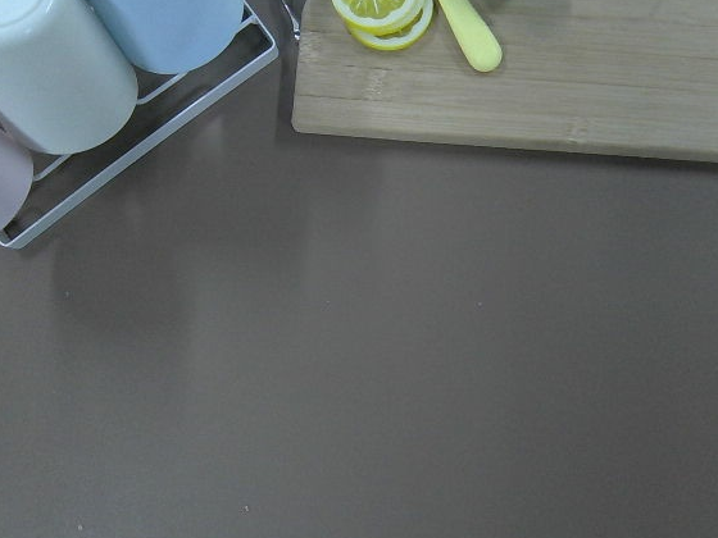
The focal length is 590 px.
Input: Tell me the distance between the camera and pixel x=32, y=130. Reply in plain English.
Output: 30.7 cm or so.
Input: Tell me the distance between the camera and pixel x=531, y=279. Reply in plain English.
Output: 39.3 cm or so.
Input: Tell me the distance between the camera and pixel x=236, y=293. Reply in plain English.
Output: 40.1 cm or so.
